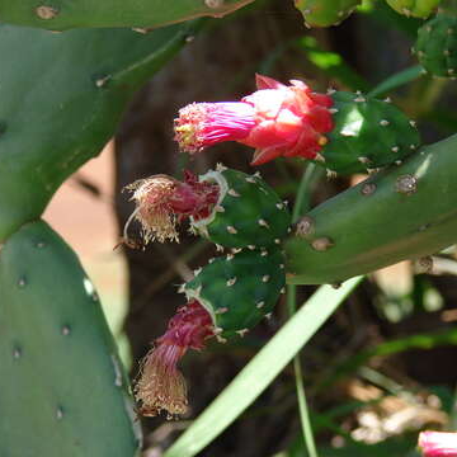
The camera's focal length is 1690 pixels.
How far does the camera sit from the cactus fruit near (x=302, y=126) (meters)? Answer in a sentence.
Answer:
The cactus fruit near (x=302, y=126) lies at roughly 0.449 m from the camera.
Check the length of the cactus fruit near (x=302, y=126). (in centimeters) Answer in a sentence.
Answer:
Based on the photo, the length of the cactus fruit near (x=302, y=126) is estimated at 6.5 cm.
